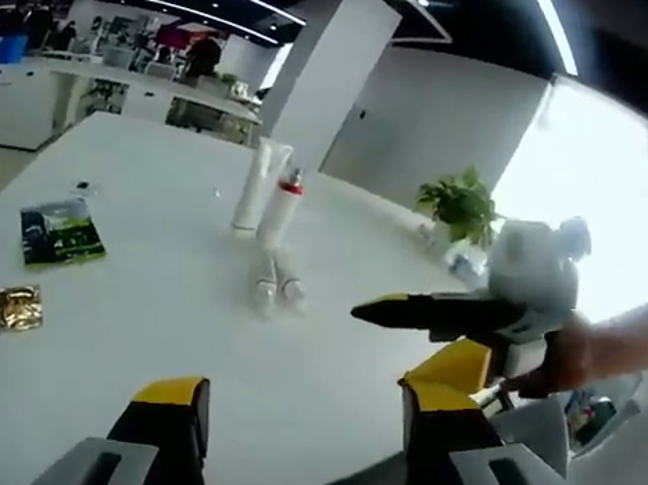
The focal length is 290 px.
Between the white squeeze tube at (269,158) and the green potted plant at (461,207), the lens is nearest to the white squeeze tube.
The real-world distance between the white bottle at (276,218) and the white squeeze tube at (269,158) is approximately eleven centimetres.
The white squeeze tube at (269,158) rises eighteen centimetres from the table.
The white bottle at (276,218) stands fourteen centimetres high.
